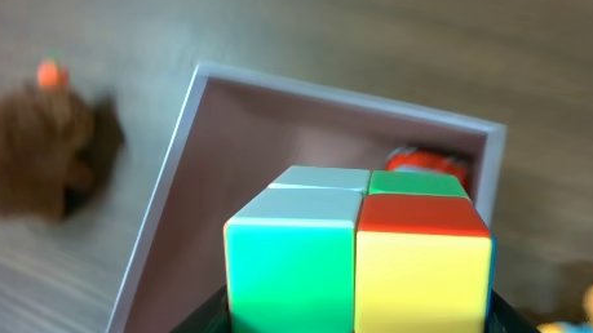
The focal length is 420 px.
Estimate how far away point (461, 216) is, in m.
0.085
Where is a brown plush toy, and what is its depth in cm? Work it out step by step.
Position in the image: (21, 133)
Edges: (22, 88), (22, 217)
Apparent size = 217 − 88 = 129 px
True size ≈ 9.7 cm
Depth = focal length × true size ÷ apparent size = 420 × 9.7 ÷ 129 = 31.6 cm
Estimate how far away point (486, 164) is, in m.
0.235
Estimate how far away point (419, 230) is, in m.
0.076
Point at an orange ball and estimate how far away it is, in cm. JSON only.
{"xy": [52, 75], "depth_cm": 33.0}
